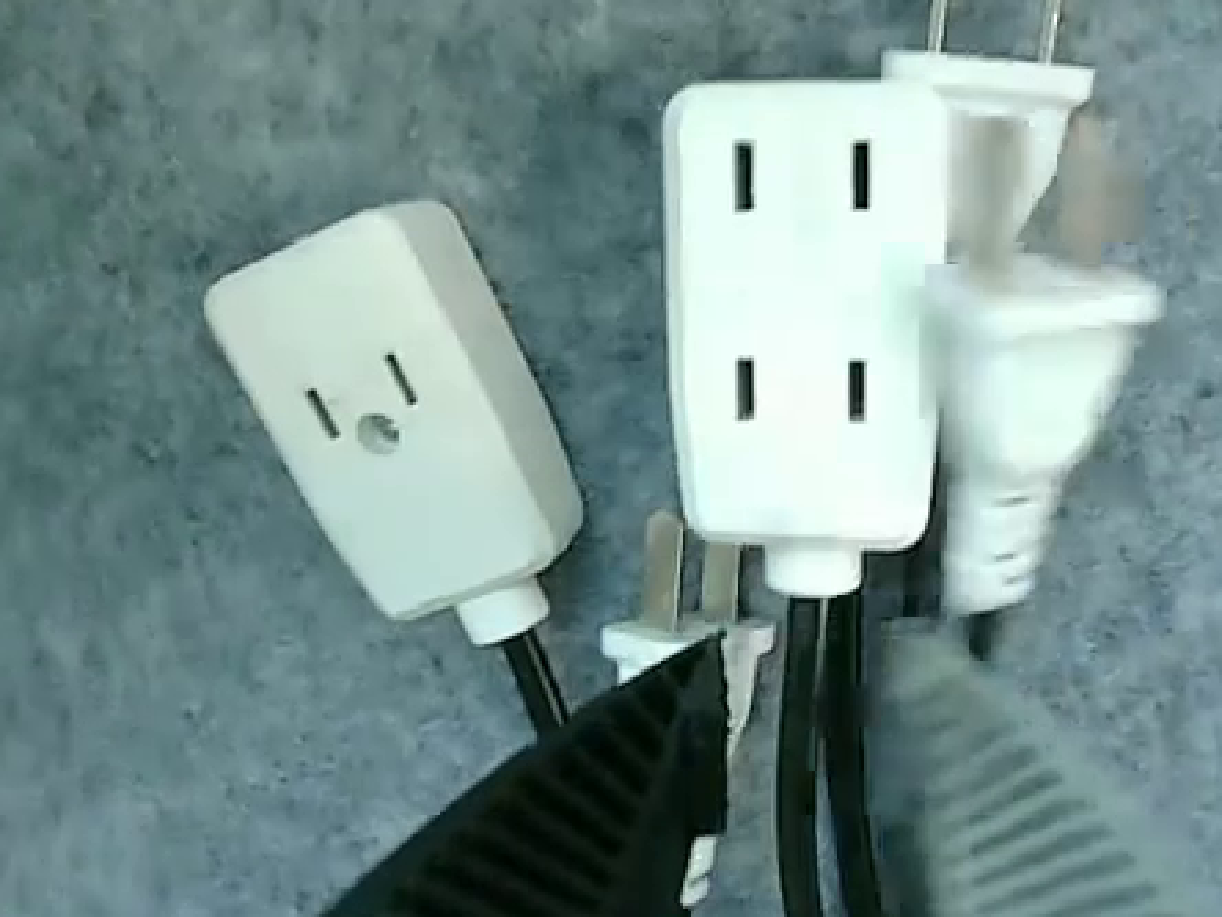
Q1. Would the single socket go between two walls 1.8 cm apart?
A) No
B) Yes
A1. A) No

Q2. real length of the single socket?
A) 9.0 cm
B) 5.7 cm
C) 3.6 cm
A2. B) 5.7 cm

Q3. how long the white double socket block in real life
A) 3.4 cm
B) 5.7 cm
A3. B) 5.7 cm

Q4. I'm curious how wide the white double socket block is.
A) 4.7 cm
B) 2.8 cm
A4. B) 2.8 cm

Q5. I need the actual distance from the white double socket block at column 772, row 315 to the single socket at column 394, row 411, not the on-screen one.
A) 5.1 cm
B) 11.2 cm
A5. A) 5.1 cm

